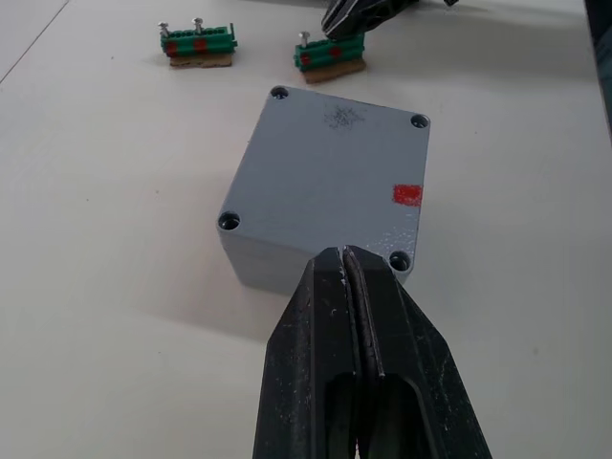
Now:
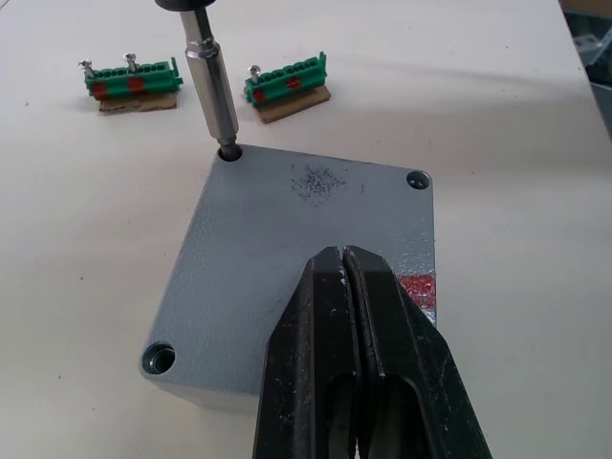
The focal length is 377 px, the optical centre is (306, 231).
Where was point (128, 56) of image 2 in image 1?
[196, 20]
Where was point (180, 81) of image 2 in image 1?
[235, 44]
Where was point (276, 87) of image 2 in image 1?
[321, 54]
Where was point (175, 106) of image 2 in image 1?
[230, 65]
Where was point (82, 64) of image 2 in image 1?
[160, 26]
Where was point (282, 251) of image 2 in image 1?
[318, 166]
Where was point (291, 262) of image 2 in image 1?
[324, 174]
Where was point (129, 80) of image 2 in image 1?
[195, 41]
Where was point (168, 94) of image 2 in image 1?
[225, 54]
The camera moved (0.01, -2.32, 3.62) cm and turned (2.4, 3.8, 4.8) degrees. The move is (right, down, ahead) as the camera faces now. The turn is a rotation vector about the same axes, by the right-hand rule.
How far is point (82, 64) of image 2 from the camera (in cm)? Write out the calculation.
In image 1: (160, 26)
Lens distortion: small
With the camera's turn undone = (160, 26) rotated by (-2.4, -3.8, -4.8) degrees = (118, 54)
Disparity in x = 118 - 82 = 36 px
Pixels from centre = 118 - 306 = -188 px
Depth = (focal length × move right - pixels from centre × move ahead) / disparity = (377 × 0.01 - (-188) × 3.62) / 36 = (3.77 - (-680.56)) / 36 = 684.33 / 36 = 19.0 cm
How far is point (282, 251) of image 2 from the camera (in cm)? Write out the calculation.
In image 1: (318, 166)
Lens distortion: small
With the camera's turn undone = (318, 166) rotated by (-2.4, -3.8, -4.8) degrees = (288, 182)
Disparity in y = 182 - 251 = -69 px
Pixels from centre = 182 - 231 = -49 px
Depth = (focal length × move down - pixels from centre × move ahead) / disparity = (377 × (-2.32) - (-49) × 3.62) / (-69) = (-874.64 - (-177.38)) / (-69) = -697.26 / (-69) = 10.1 cm
